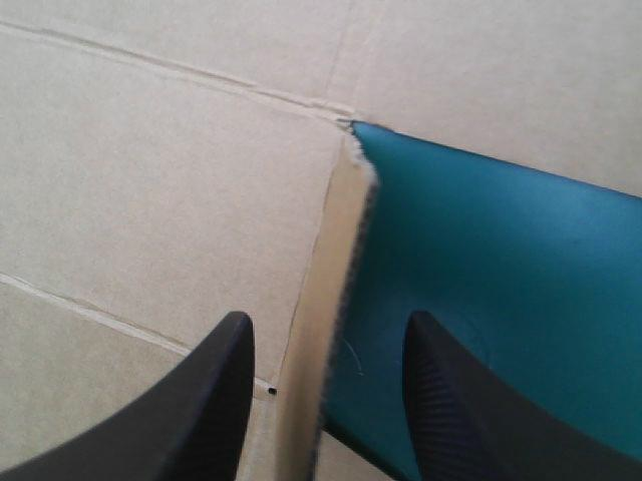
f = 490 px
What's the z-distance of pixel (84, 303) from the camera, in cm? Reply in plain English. Estimated at 20.0 cm.
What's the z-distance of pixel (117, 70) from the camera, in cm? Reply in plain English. Estimated at 18.2 cm.
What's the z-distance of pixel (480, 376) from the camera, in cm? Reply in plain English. Estimated at 8.8 cm.
